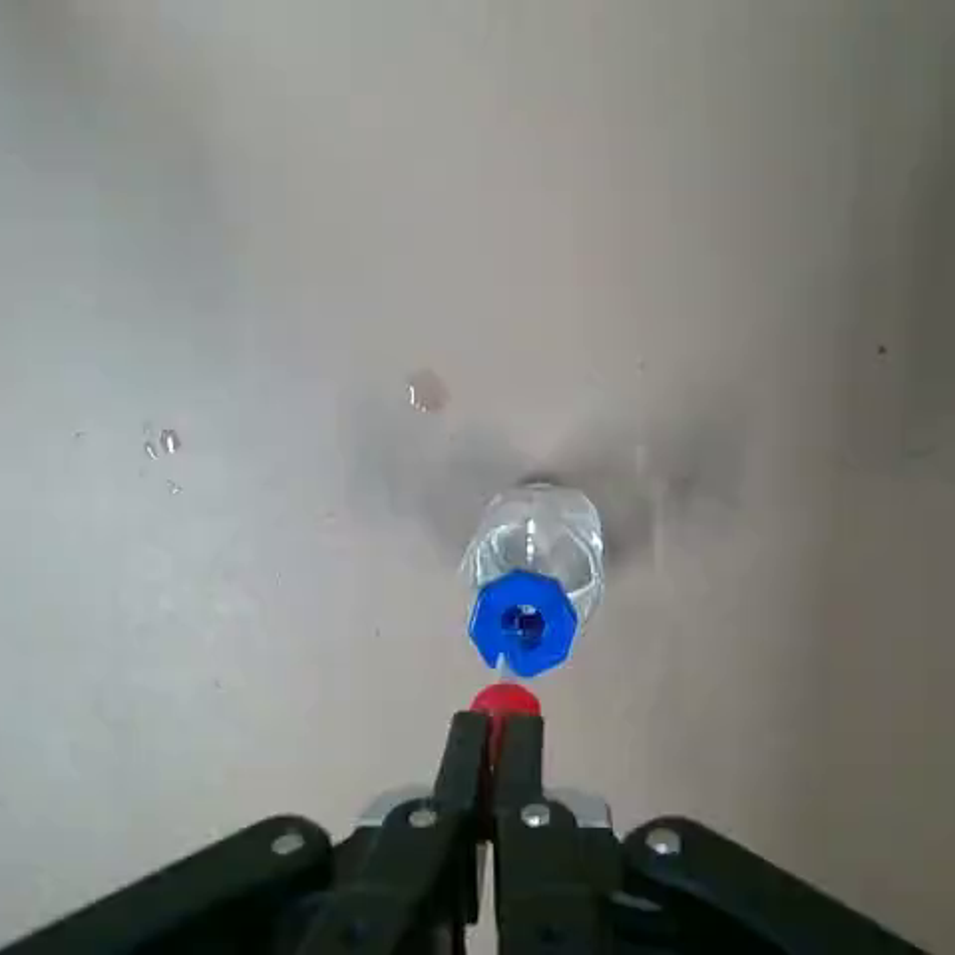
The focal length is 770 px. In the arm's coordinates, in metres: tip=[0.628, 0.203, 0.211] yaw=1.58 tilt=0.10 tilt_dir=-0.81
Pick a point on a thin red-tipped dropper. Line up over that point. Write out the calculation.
Thin red-tipped dropper: at (504, 703)
Where the gripper would land: (540, 591)
Error right in the picture ≈ 0.000 m
Error up in the picture ≈ 0.008 m (measured in the arm's xy plane; from this camera angle, the point appears below the landing spot)
Picture right, in the arm's axes = (cos(yaw), sin(yaw)) = (cos(1.58), sin(1.58)) = (-0.009, 1.000)
Picture up, in the arm's axes = (-sin(yaw), cos(yaw)) = (-1.000, -0.009)
Move = error right * picture right + error up * picture up = 0.000 * (-0.009, 1.000) + 0.008 * (-1.000, -0.009) = (-0.008, 0.000) m
Goal = tip + move = (0.628, 0.203) + (-0.008, 0.000) = (0.620, 0.203) m
Distance to move = sqrt((-0.008)^2 + 0.000^2) = 0.008 m
Already lined up (within 0.02 m)? 0.008 < 0.02, so yes
